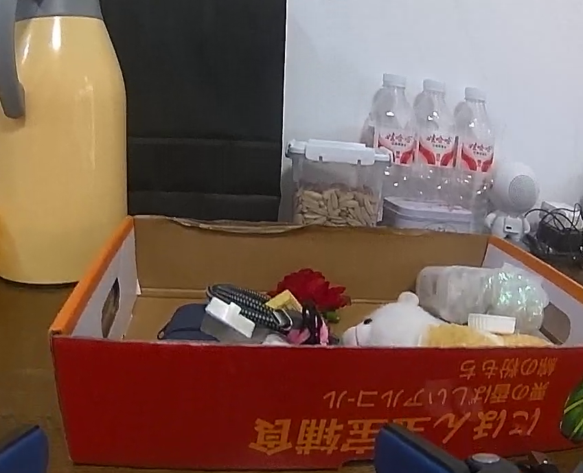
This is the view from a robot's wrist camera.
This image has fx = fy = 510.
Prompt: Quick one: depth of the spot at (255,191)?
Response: Approx. 58.4cm

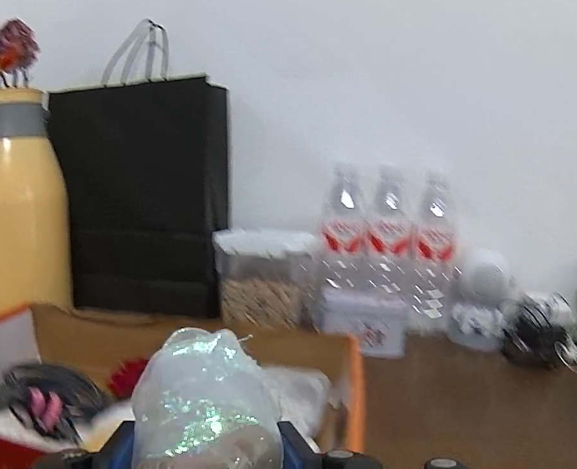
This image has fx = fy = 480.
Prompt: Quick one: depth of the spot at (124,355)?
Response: Approx. 42.2cm

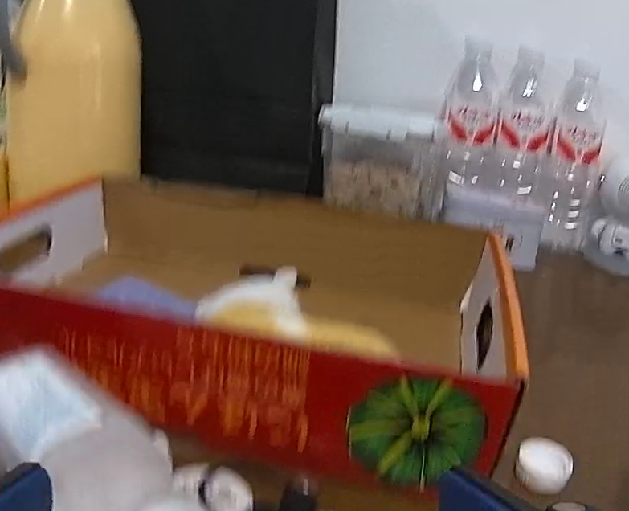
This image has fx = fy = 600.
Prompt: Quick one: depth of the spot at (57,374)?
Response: Approx. 20.3cm

